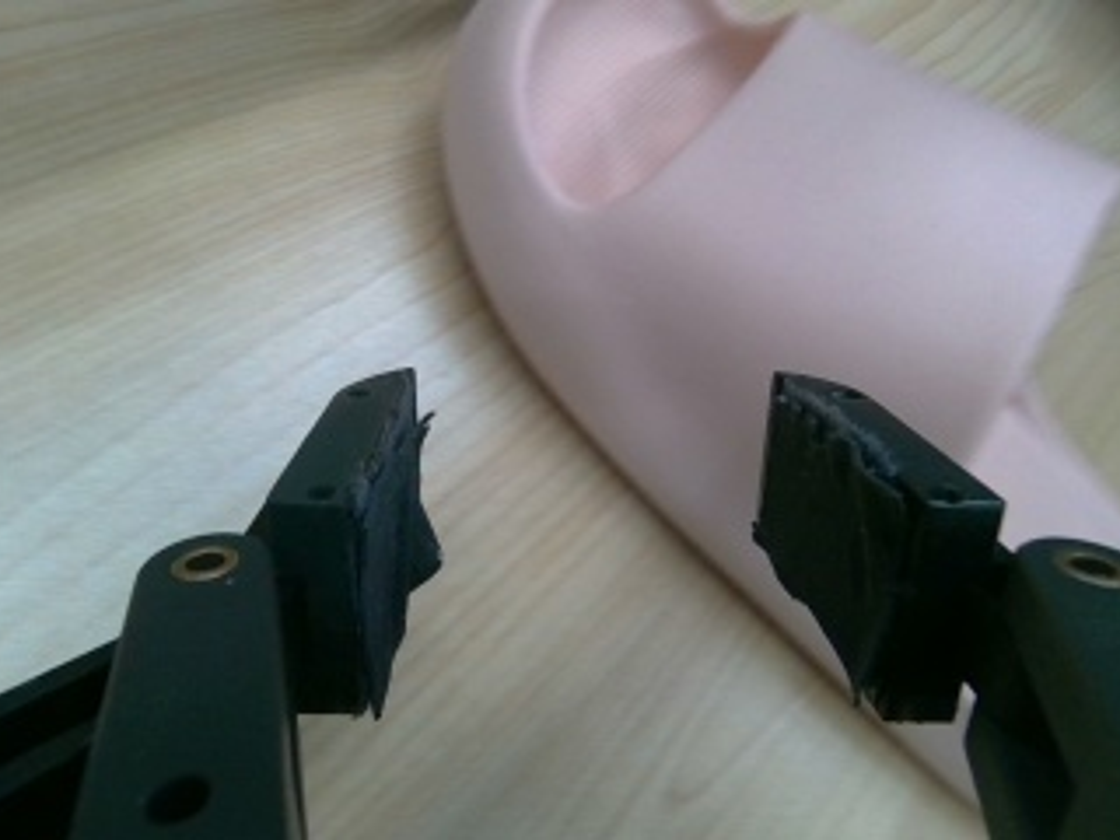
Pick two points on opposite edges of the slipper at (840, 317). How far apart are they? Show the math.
Actual span ≈ 9.8 cm
Edge pixels: (524, 349), (1060, 296)
Span in the image = √((1060 − 524)² + (349 − 296)²) = 539 px
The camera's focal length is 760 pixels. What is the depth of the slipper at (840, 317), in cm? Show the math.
Distance = focal length × actual span / span in the image = 760 × 9.8 / 539 = 13.8 cm
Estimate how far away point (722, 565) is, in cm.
16.9
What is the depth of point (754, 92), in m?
0.151
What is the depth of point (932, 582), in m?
0.074
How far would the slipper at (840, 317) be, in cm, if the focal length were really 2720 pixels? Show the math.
Distance = focal length × actual span / span in the image = 2720 × 9.8 / 539 = 49.5 cm
